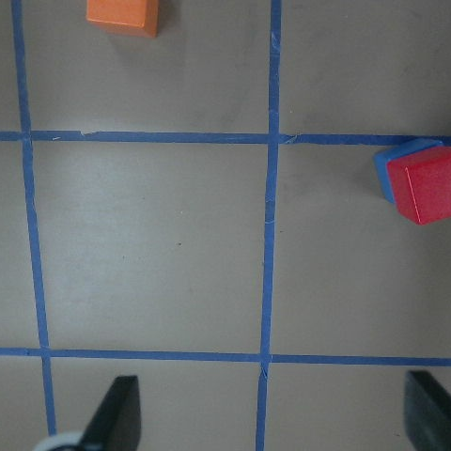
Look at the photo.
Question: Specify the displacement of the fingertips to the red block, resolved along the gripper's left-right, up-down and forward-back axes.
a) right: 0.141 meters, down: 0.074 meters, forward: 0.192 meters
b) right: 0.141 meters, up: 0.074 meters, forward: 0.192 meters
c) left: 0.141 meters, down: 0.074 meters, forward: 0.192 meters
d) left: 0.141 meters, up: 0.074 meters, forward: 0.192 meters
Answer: b

